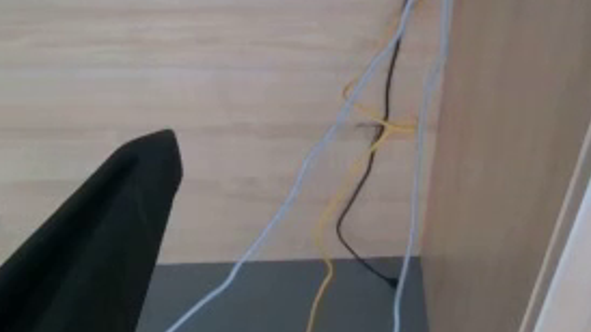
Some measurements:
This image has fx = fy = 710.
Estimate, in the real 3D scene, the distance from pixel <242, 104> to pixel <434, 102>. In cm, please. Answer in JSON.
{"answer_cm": 27.3}
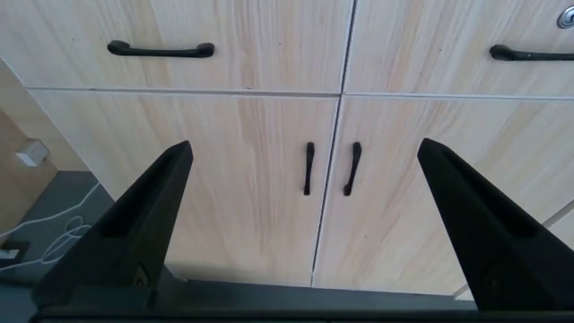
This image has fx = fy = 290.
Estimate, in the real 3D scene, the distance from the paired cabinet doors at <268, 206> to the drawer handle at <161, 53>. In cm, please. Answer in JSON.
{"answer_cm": 35.8}
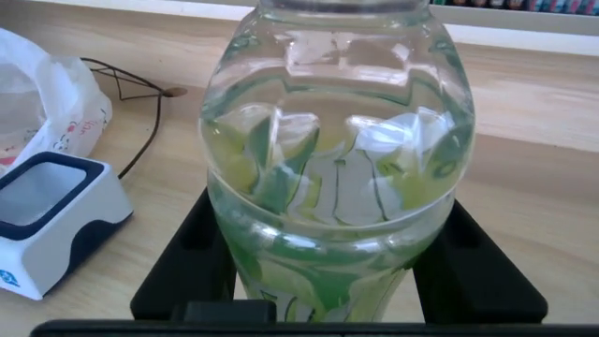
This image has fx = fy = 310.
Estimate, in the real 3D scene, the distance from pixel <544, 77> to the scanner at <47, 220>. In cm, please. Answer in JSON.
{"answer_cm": 58.5}
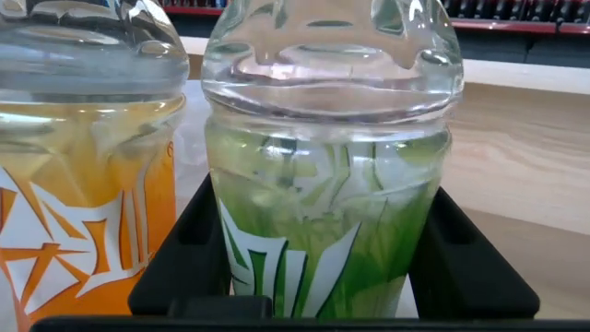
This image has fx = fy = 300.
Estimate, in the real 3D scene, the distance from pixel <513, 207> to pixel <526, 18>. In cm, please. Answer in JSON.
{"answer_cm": 167.7}
